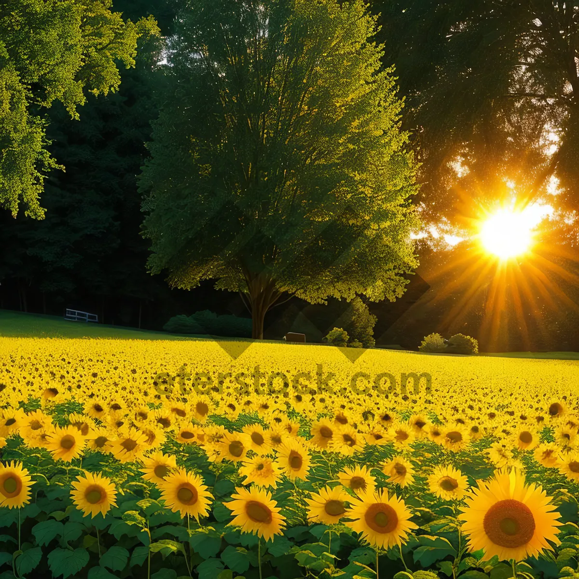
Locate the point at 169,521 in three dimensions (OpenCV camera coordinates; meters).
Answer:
(-0.52, 1.01, 2.63)

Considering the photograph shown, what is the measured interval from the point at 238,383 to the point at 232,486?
3.18m

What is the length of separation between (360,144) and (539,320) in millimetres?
16756

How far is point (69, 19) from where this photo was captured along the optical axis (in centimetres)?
1683

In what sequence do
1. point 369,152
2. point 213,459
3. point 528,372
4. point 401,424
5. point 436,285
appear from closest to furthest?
1. point 213,459
2. point 401,424
3. point 528,372
4. point 369,152
5. point 436,285

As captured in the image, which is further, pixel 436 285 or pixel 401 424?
pixel 436 285

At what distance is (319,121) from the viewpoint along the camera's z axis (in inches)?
756

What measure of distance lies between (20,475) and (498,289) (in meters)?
31.2

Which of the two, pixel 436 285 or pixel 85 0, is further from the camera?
pixel 436 285

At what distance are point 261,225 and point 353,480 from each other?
54.1 feet

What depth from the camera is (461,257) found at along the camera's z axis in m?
31.5

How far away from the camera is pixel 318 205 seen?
18.3 meters

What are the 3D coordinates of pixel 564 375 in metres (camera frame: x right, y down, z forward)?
(5.49, 1.71, 12.09)

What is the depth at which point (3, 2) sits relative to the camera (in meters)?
16.6

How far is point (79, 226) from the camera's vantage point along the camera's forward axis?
2972 centimetres

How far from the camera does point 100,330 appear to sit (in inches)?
816

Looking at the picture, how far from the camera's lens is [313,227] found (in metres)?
18.5

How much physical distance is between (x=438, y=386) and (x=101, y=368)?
406 centimetres

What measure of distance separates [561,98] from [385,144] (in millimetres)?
5065

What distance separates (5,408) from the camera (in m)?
3.92

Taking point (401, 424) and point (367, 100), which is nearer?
point (401, 424)

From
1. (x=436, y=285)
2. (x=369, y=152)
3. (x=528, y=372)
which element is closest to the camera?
(x=528, y=372)

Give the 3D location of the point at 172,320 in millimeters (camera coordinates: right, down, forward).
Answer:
(-5015, 1313, 25984)
